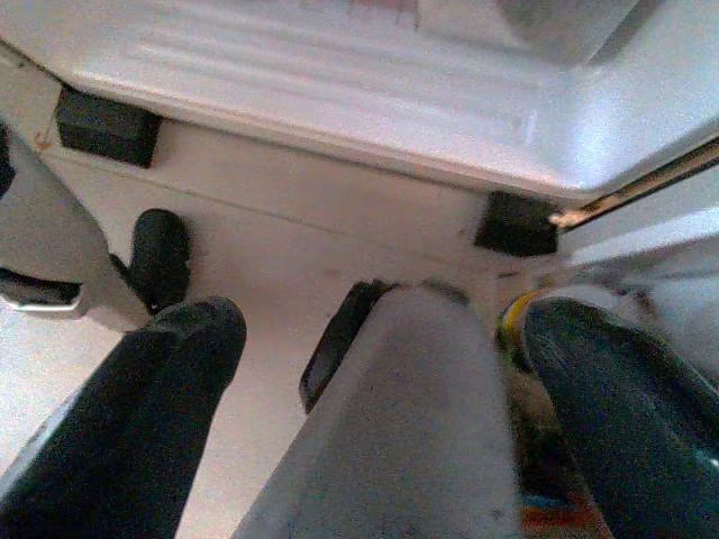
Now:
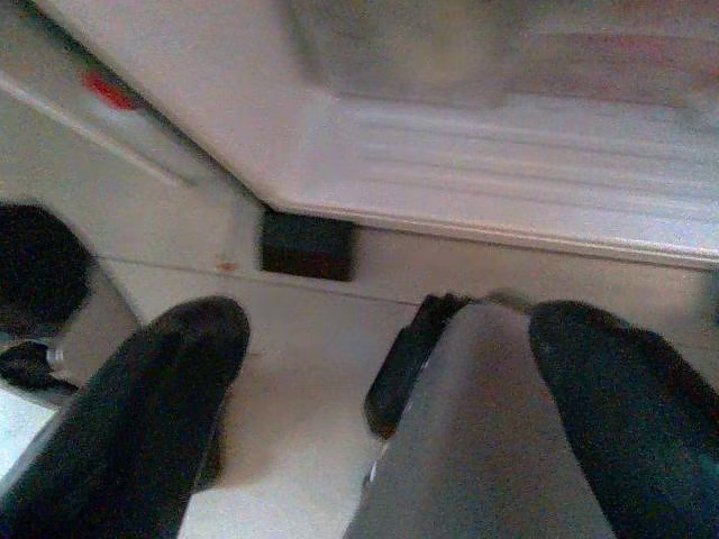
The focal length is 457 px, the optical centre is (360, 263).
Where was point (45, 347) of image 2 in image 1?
out of view
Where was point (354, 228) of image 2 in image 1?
[152, 120]
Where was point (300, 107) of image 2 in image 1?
out of view
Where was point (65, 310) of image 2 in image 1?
out of view
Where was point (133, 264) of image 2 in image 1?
out of view
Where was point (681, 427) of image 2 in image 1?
on the gripper
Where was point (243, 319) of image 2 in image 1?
on the gripper
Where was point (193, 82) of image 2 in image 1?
out of view
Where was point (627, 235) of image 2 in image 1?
[360, 133]
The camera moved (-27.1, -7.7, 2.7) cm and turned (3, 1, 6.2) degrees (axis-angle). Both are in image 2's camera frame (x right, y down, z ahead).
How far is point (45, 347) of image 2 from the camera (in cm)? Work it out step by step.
Same point in image 1: out of view, so can't triangulate
Estimated depth ≈ 33.0 cm
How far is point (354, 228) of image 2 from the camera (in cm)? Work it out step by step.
Same point in image 1: (152, 120)
Lens distortion: small
Corrected for the turn = (152, 120) rotated by (-3, -1, -6.2) degrees = (132, 168)
Parallax in x = 132 − 354 = -222 px
Pixels from centre = 132 − 360 = -228 px
Depth = (focal length × move right − pixels from centre × move ahead) ÷ parallax = (457 × (-27.1) − (-228) × 2.7) ÷ (-222) = (-12384.7 − (-615.6)) ÷ (-222) = -11769.1 ÷ (-222) = 53.0 cm
